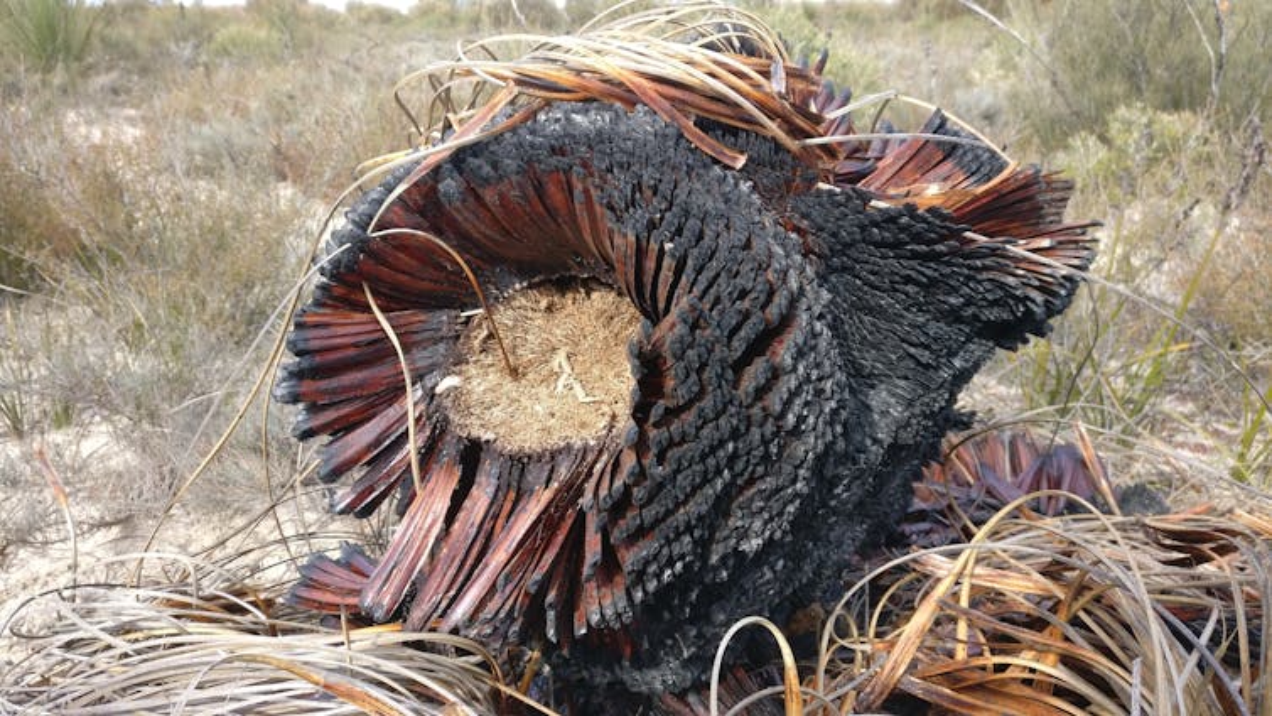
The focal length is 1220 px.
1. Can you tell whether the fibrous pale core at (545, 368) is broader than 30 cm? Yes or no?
no
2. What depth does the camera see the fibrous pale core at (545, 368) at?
67.2 cm
